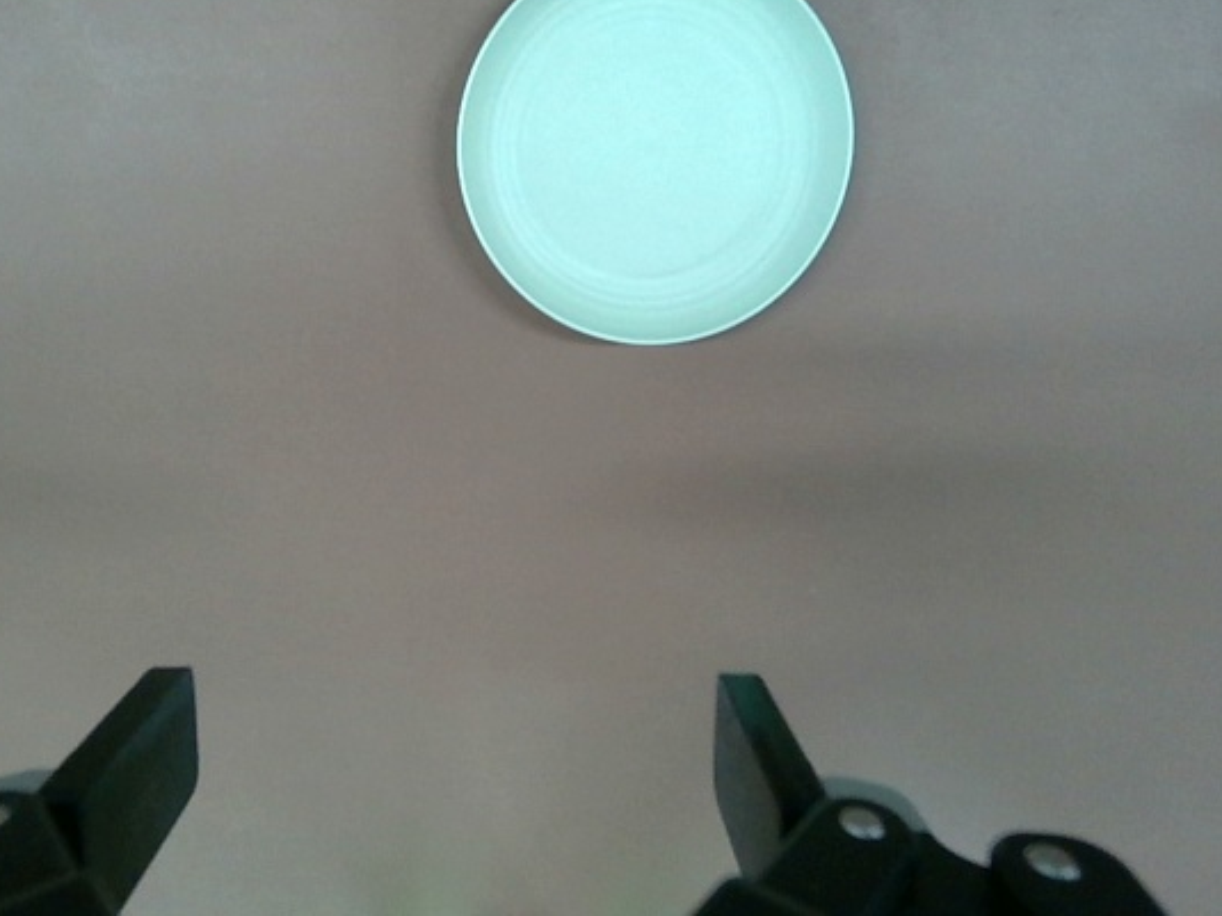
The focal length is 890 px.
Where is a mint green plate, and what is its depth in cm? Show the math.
Pixel: (656, 138)
Edge pixels: (457, 140), (850, 140)
Apparent span = 850 - 457 = 393 px
Physical span ≈ 22.3 cm
Depth = focal length · physical span / apparent span = 890 · 22.3 / 393 = 50.5 cm
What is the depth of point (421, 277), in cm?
53.5
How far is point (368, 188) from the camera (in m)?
0.524
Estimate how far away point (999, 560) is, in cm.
56.8
